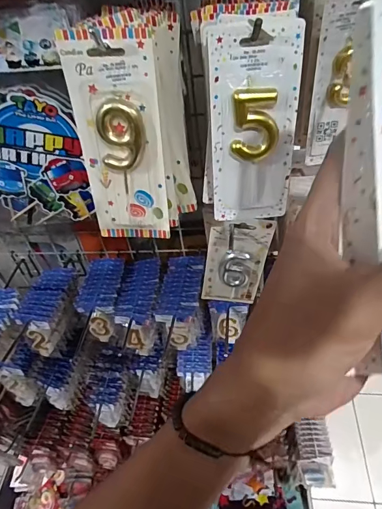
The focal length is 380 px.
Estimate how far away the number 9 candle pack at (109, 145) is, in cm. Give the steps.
Edge pixels: (102, 27), (136, 237)
Physical size ≈ 18.4 cm
Size in the image = √((136 - 102)² + (237 - 27)²) = 213 px
Depth = focal length × physical size / size in the image = 380 × 18.4 / 213 = 32.8 cm
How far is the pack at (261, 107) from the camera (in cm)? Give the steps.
Edge pixels: (255, 17), (255, 219)
Physical size ≈ 16.6 cm
Size in the image = 219 - 17 = 202 px
Depth = focal length × physical size / size in the image = 380 × 16.6 / 202 = 31.2 cm
